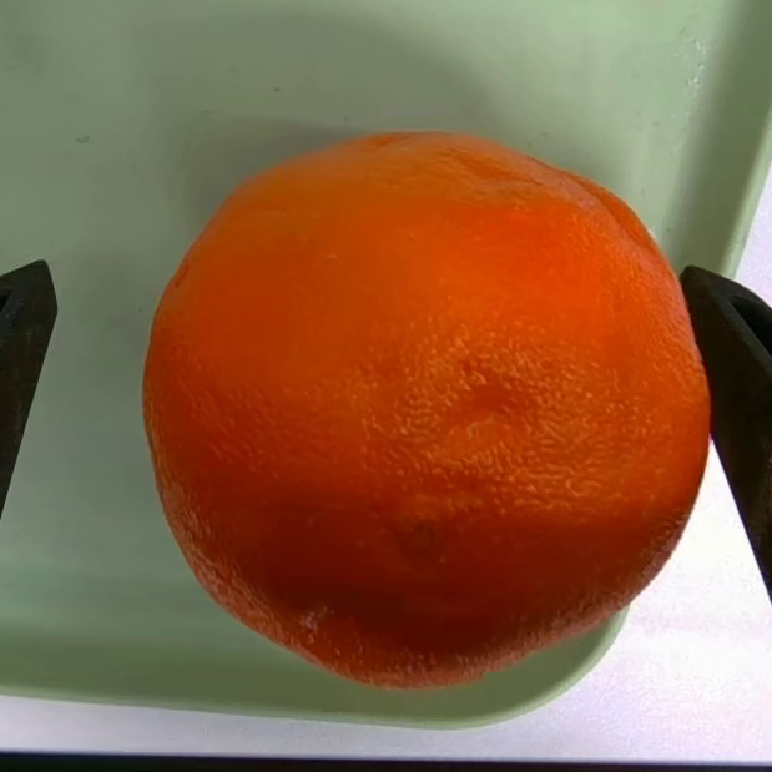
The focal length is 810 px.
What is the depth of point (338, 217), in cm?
8.7
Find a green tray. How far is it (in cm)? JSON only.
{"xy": [53, 46], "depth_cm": 13.4}
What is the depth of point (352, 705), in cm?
17.4
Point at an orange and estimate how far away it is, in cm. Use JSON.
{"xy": [429, 402], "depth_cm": 8.0}
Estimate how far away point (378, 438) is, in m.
0.081
